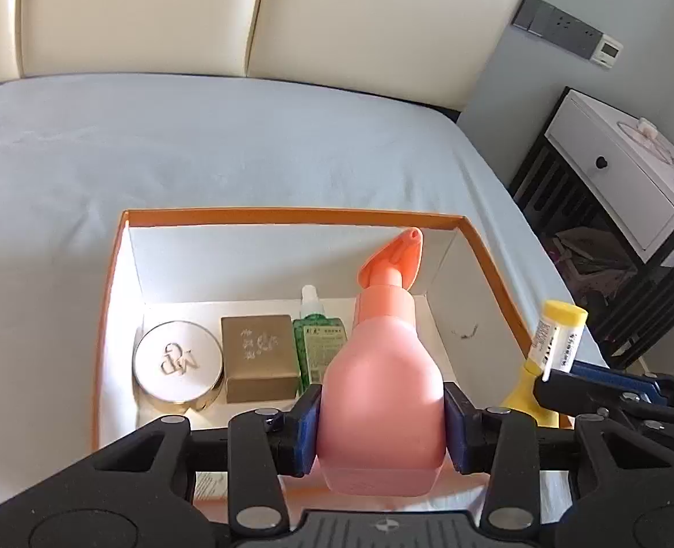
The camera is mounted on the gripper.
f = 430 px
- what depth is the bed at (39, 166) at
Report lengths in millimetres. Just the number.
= 460
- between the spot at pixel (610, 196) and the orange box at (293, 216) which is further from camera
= spot at pixel (610, 196)
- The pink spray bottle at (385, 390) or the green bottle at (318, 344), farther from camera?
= green bottle
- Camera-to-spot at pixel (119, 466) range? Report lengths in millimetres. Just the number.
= 77
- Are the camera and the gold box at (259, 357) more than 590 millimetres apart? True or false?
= false
